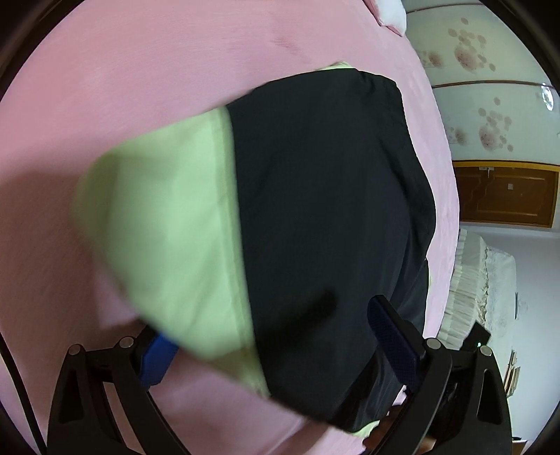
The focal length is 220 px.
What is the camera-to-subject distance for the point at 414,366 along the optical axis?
6.0 cm

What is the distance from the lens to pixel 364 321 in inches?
6.29

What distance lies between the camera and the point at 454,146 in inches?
51.96

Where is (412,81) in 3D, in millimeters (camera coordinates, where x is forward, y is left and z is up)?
(383, -358, 422)

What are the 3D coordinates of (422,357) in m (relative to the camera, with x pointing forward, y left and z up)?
(0.061, -0.055, -0.045)

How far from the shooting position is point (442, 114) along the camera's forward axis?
1215 millimetres

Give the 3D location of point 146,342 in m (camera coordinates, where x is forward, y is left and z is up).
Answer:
(0.063, 0.049, -0.038)

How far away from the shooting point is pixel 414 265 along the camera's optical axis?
8.73 inches

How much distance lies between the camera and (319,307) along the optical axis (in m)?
0.128

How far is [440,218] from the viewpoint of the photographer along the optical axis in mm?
435

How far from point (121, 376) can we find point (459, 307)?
1.654 meters

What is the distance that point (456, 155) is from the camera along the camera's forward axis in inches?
53.42

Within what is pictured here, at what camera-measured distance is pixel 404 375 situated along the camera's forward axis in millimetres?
67
